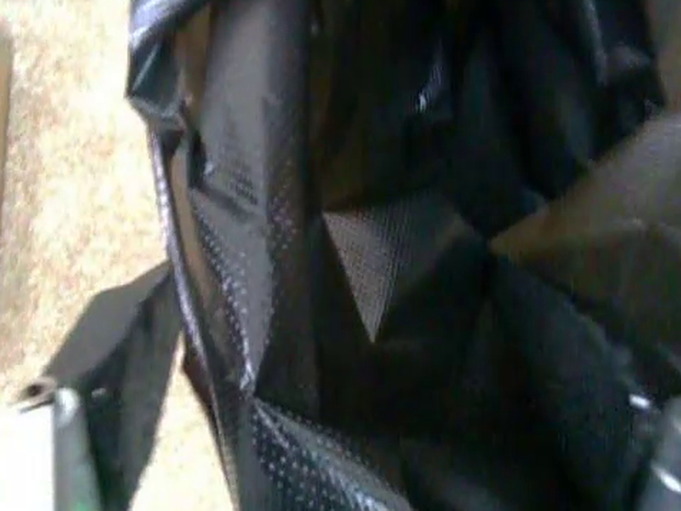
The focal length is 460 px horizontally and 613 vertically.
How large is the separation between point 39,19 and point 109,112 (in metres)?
0.09

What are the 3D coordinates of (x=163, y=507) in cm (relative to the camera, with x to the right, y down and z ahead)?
(-11.4, 12.2, 28.7)

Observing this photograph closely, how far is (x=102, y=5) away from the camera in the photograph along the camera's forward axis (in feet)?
1.23

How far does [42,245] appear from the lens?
31.5 centimetres

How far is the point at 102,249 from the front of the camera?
324 millimetres

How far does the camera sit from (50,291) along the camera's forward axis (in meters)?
0.31

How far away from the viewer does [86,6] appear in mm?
371

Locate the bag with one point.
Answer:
(391, 289)

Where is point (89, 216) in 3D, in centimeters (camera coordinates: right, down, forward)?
(-18.6, -2.2, 32.8)

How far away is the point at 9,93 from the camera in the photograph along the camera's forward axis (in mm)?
336

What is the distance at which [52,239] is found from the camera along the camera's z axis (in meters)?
0.32

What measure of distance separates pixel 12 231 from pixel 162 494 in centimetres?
17.8

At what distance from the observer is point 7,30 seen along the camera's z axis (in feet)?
1.15
